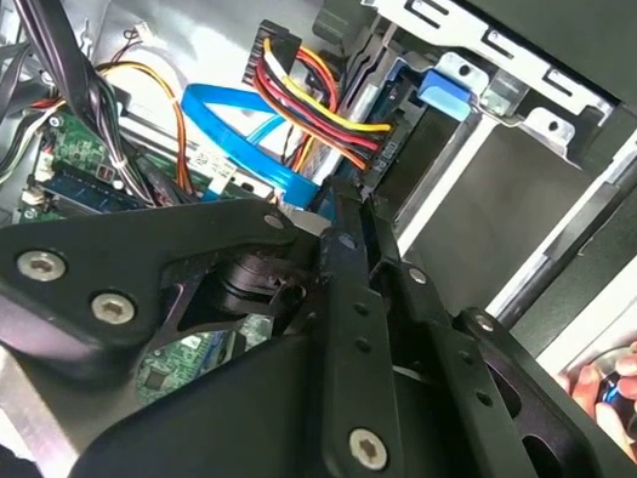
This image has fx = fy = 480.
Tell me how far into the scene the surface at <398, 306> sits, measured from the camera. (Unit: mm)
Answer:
117 millimeters.
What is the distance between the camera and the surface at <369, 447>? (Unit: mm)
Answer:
63 millimeters.
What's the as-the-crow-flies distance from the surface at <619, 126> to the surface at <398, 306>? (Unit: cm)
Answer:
9.4 centimeters.
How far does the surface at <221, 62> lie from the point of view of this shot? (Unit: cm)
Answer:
30.0 centimeters.
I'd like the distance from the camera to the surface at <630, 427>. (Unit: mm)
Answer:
374 millimeters.
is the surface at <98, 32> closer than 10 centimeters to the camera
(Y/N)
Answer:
N.
